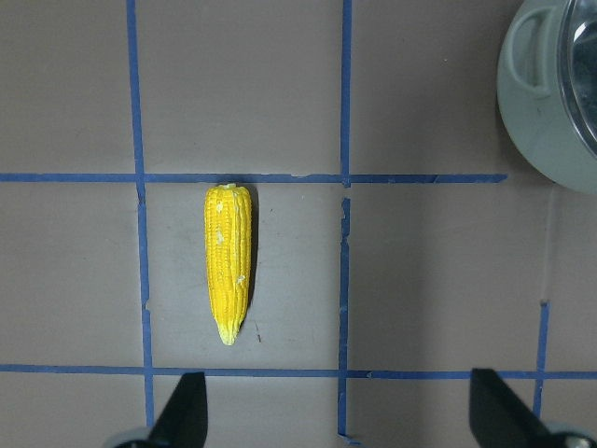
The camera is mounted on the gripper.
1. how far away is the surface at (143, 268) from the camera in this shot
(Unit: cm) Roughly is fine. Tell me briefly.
The distance from the camera to the surface at (143, 268) is 52 cm.
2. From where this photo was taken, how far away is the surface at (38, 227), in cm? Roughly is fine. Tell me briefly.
The z-distance from the camera to the surface at (38, 227) is 51 cm.
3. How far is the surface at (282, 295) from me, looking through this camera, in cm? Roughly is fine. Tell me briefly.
The distance from the camera to the surface at (282, 295) is 52 cm.
